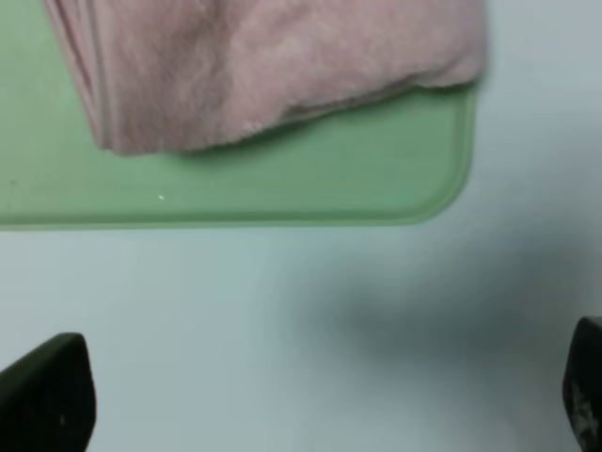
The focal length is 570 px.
1. How far should I advance the hand so its fingertips are level with the green tray at 388,162?
160mm
2. which way to nudge the arm for the green tray at 388,162, left or right
Right
